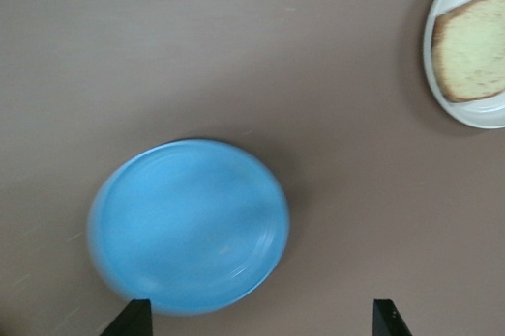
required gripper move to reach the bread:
24 centimetres right, 17 centimetres up, 27 centimetres forward.
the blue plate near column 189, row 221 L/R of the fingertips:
Left.
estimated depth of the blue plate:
41 centimetres.
